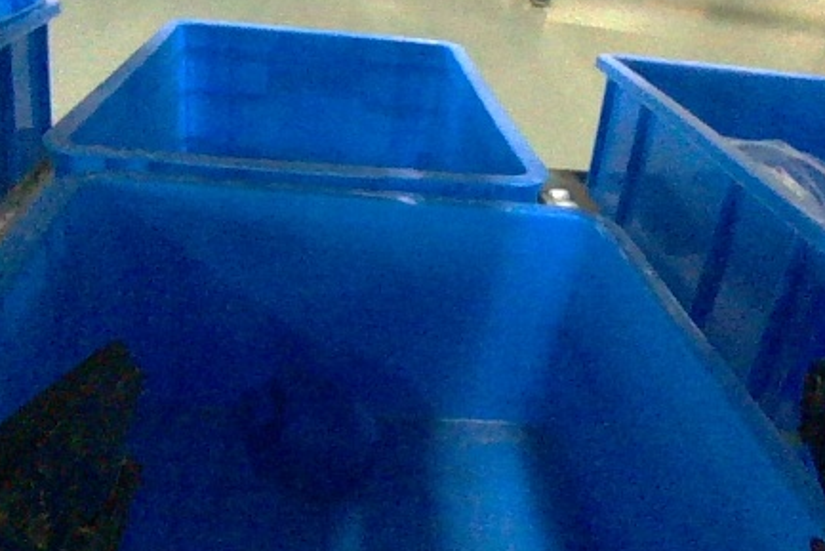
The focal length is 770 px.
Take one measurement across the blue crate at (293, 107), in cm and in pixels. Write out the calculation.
True size ≈ 31.5 cm
Edges: (93, 95), (509, 120)
Size in pixels = sqrt((509 - 93)^2 + (120 - 95)^2) = 417 px
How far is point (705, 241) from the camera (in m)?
0.640
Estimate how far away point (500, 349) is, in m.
0.489
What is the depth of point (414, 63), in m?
0.861
